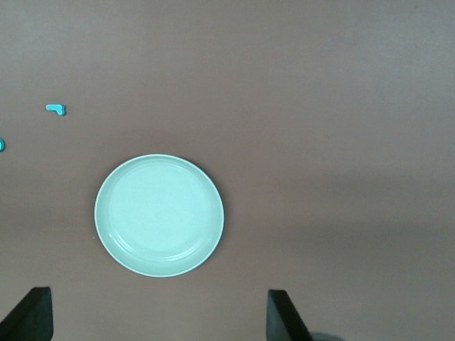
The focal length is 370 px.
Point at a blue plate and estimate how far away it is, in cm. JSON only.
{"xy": [159, 206], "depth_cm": 57.5}
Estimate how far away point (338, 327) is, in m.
0.61
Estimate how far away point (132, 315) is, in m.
0.62
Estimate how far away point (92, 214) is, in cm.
58.8
